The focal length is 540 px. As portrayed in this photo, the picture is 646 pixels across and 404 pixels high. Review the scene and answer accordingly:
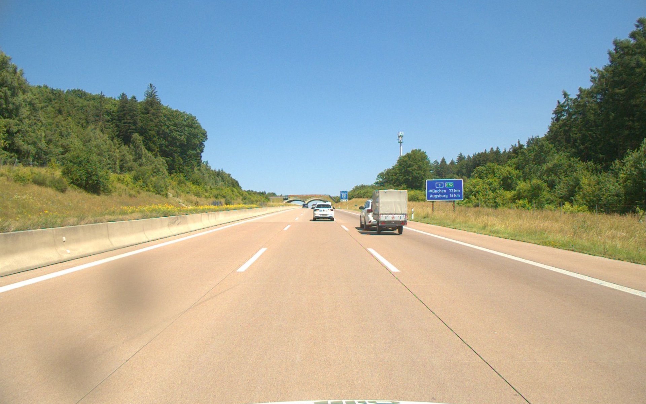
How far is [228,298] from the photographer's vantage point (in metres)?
8.65

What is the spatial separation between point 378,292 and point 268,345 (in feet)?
12.3

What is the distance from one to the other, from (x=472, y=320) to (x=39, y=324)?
5536 mm

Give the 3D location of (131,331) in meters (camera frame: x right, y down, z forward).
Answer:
(-2.37, 1.52, 6.54)

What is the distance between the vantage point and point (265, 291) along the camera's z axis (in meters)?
9.38

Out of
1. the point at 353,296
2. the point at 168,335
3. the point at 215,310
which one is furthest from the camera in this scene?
the point at 353,296

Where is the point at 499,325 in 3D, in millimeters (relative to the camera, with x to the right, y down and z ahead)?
(2199, 1551, 6976)

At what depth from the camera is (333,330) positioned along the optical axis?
6.52 m

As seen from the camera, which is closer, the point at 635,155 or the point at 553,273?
the point at 553,273

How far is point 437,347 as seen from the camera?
5.80 metres

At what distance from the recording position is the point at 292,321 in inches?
278

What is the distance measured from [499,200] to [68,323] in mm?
67128

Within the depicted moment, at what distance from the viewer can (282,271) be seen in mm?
12076

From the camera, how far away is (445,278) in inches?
442

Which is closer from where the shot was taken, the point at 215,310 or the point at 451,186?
the point at 215,310

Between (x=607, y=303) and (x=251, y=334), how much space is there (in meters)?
5.68

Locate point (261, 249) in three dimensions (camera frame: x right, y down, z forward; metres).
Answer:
(-2.13, 1.55, 17.36)

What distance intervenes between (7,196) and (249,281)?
5857 cm

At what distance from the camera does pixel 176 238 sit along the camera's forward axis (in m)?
22.2

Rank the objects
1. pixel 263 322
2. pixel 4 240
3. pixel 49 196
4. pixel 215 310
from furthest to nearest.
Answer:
pixel 49 196 > pixel 4 240 > pixel 215 310 > pixel 263 322

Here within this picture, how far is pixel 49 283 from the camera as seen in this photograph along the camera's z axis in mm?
10138

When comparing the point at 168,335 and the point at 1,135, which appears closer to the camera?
the point at 168,335

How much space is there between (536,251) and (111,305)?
1359cm
